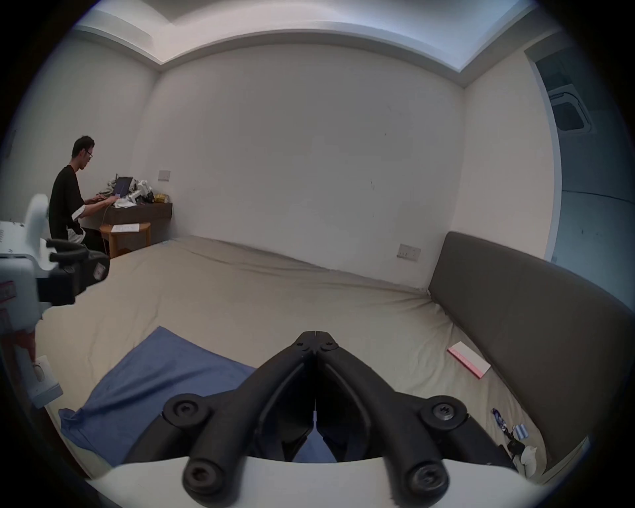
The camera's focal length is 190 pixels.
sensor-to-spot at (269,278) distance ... 38.7 in
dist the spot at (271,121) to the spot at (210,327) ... 52.9 in
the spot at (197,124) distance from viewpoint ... 44.5 in
